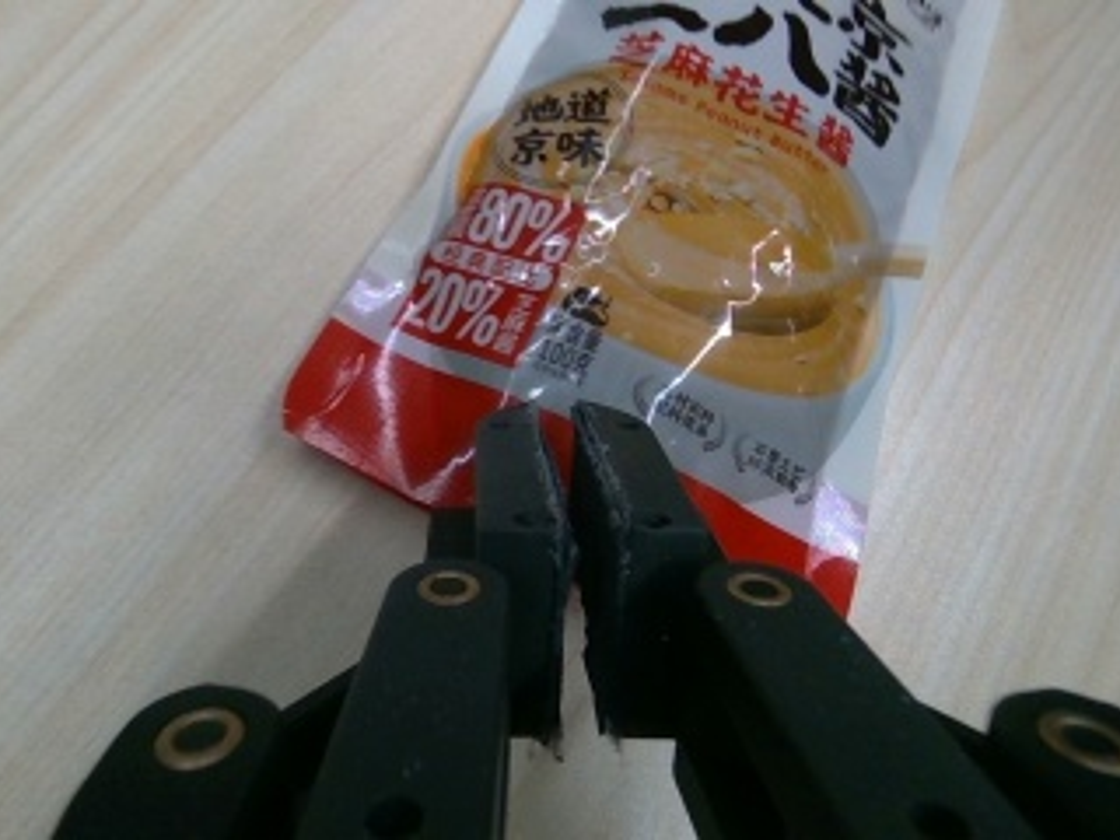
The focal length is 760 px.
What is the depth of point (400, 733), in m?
0.053
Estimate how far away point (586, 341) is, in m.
0.117
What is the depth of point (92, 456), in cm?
12.3
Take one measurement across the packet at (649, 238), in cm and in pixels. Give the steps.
Actual size ≈ 9.4 cm
Opposite edges: (425, 182), (911, 304)
Size in pixels = √((911 - 425)² + (304 - 182)²) = 501 px
